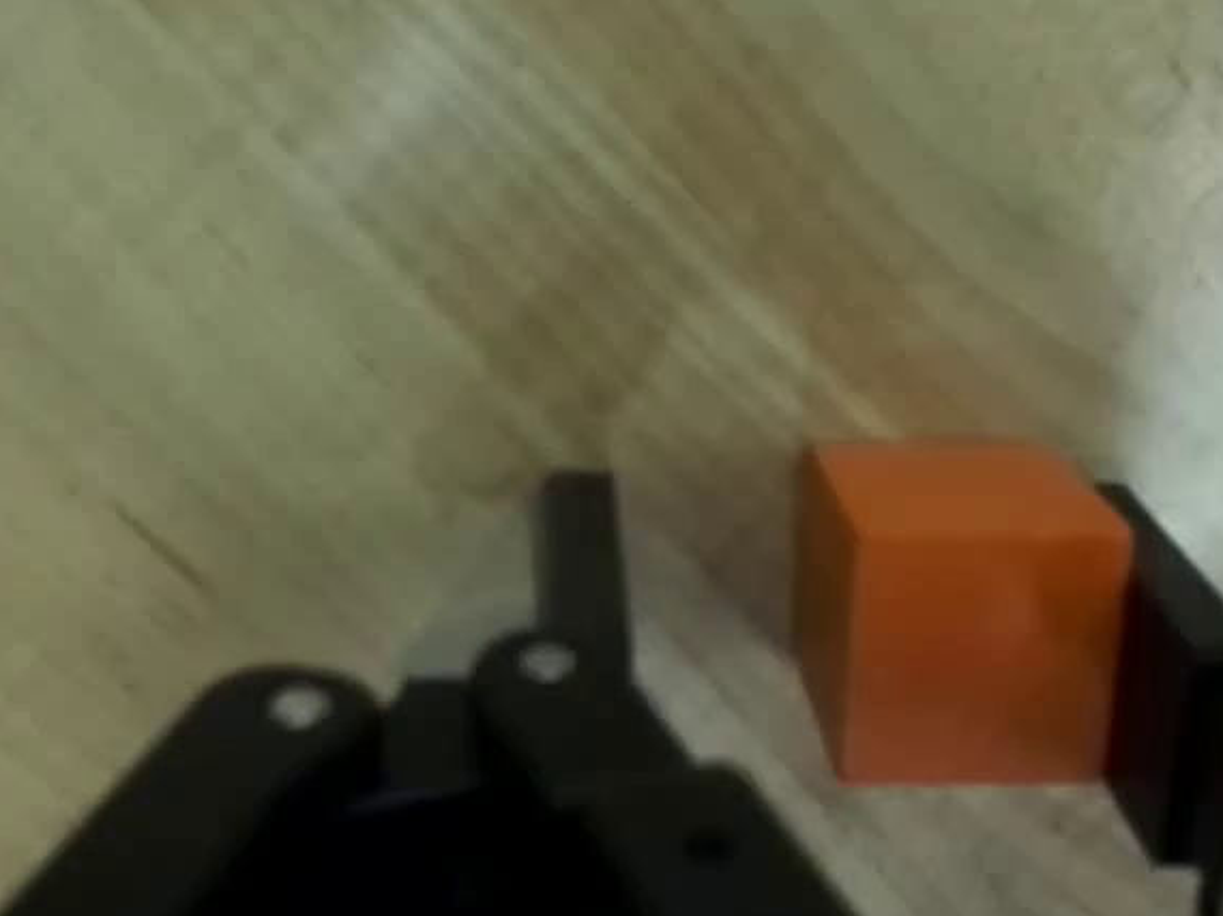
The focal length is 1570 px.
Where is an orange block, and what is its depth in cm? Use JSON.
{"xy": [966, 545], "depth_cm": 14.2}
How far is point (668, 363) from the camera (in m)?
0.16
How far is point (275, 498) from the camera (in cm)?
16.7
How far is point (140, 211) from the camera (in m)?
0.16
